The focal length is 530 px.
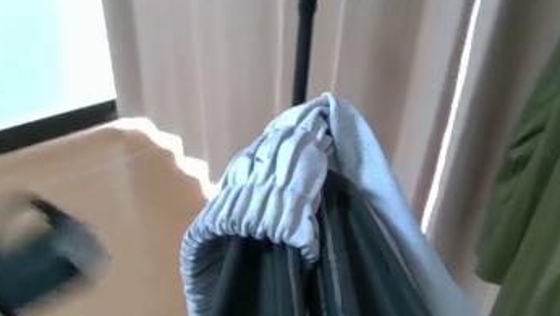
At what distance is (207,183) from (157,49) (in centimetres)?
39.1

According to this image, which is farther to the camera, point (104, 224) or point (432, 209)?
point (104, 224)

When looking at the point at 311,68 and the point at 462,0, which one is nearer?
the point at 462,0

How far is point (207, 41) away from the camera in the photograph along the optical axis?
3.752 ft

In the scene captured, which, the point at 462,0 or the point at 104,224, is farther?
the point at 104,224

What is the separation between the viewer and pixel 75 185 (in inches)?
64.34

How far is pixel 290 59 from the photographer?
38.91 inches

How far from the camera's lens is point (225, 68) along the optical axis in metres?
1.136

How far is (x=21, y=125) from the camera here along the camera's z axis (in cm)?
178.5

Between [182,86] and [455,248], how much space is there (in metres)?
0.756

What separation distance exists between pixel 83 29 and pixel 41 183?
52.3 cm

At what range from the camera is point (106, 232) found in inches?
57.30

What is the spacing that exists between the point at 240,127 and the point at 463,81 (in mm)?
554

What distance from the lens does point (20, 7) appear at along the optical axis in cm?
162.8

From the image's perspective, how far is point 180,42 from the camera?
123.9 centimetres

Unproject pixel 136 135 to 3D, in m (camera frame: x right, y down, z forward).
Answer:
(-0.456, -0.069, 1.669)

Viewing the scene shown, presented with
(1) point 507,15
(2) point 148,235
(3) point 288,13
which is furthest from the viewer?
(2) point 148,235

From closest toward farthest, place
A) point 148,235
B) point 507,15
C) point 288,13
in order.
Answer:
point 507,15 → point 288,13 → point 148,235

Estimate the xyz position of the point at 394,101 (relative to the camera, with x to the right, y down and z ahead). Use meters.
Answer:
(0.174, -0.085, 0.826)

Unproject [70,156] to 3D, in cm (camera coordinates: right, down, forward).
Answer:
(-71.3, -0.4, 176.8)

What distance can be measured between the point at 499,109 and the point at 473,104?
0.038 m

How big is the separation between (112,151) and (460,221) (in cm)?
126.5

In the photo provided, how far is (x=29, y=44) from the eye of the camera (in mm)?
1694
